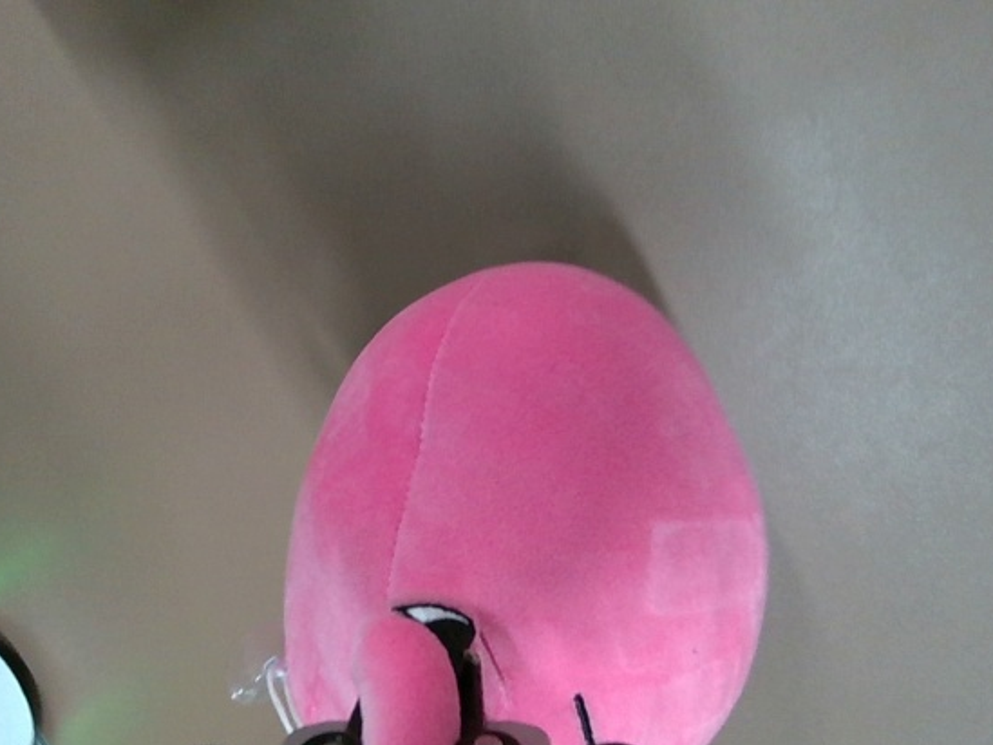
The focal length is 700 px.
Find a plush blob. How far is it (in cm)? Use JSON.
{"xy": [527, 469], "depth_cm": 17.6}
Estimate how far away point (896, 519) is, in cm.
31.3
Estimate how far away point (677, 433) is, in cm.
19.5
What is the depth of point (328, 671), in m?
0.168
